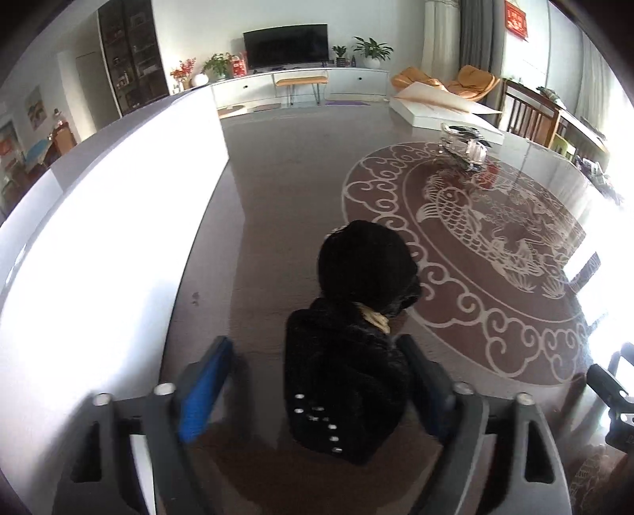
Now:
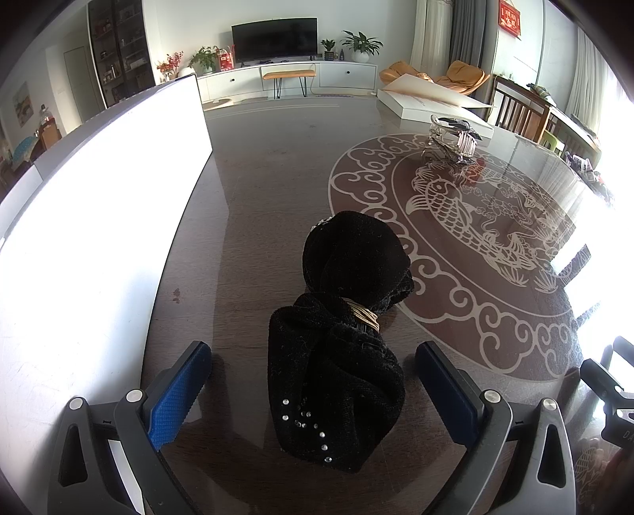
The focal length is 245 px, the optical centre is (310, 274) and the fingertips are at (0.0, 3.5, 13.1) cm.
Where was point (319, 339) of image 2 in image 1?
[331, 339]
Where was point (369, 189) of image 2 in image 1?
[382, 198]
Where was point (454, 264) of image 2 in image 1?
[463, 271]
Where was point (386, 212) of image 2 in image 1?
[397, 220]
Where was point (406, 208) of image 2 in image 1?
[417, 216]
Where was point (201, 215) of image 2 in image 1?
[219, 222]
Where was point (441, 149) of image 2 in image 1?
[451, 157]
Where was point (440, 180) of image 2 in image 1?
[450, 188]
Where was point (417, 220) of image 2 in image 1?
[427, 228]
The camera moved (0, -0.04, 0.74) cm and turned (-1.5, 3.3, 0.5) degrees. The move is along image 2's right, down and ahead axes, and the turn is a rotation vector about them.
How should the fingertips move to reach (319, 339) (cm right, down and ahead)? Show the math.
Match in image 1: (331, 339)
Lens distortion: small
With the camera's turn undone = (331, 339) rotated by (1.5, -3.3, -0.5) degrees = (317, 332)
Disparity in y = 332 - 339 = -7 px, too small to triangulate
Depth ≈ 8.1 cm
Right of the camera = (x - centre x) × depth / focal length = (319 - 310) × 8.1 / 245 = 0.3 cm
Down from the camera = (y - centre y) × depth / focal length = (339 - 274) × 8.1 / 245 = 2.1 cm
From the fingertips = (right, down, depth) - fingertips = (0.3, 2.1, 8.1) - (0.0, 3.5, 13.1) = (0.3, -1.4, -5.0) cm
Would the fingertips close on that exact spot? no
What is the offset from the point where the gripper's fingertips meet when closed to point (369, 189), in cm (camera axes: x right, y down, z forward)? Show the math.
Match in image 1: (382, 198)
Lens distortion: small
With the camera's turn undone = (382, 198) rotated by (1.5, -3.3, -0.5) degrees = (367, 192)
Disparity in y = 192 - 189 = 3 px, too small to triangulate
Depth ≈ 18.9 cm
Right of the camera ≈ 4.9 cm
Down from the camera ≈ -7.0 cm
From the fingertips = (right, down, depth) - fingertips = (4.9, -7.0, 18.9) - (0.0, 3.5, 13.1) = (4.9, -10.5, 5.8) cm
Would the fingertips close on that exact spot? no
